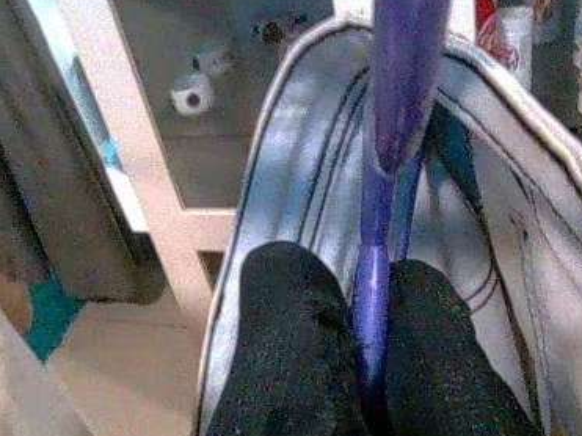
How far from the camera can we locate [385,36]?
0.065 meters

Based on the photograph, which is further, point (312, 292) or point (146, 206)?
point (146, 206)

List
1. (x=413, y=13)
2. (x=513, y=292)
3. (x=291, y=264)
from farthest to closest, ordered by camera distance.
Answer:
(x=513, y=292) > (x=291, y=264) > (x=413, y=13)

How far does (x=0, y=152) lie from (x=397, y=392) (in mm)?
1247

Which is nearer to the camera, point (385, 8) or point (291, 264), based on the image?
point (385, 8)

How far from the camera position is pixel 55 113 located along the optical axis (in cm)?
109.4

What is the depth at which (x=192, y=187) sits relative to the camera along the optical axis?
0.801 m

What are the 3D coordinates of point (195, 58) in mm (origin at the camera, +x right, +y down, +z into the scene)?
(-120, -200, 804)

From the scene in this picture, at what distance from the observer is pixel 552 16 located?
2.192 feet

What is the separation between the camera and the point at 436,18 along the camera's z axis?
63mm

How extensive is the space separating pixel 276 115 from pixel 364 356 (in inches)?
3.27

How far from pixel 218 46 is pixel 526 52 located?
386 millimetres

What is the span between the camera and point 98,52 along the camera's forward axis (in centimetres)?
71.2

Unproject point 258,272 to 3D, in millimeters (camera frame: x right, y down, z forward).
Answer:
(-5, 7, 87)

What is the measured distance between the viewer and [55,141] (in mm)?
1112

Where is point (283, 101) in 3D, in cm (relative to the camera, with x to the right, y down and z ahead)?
(-0.2, -2.7, 14.6)

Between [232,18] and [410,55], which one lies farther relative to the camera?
[232,18]

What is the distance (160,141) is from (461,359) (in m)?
0.718

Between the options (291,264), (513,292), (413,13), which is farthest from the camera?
(513,292)

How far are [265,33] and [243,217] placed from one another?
2.359 feet

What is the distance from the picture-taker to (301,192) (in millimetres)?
153

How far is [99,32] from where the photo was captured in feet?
2.277
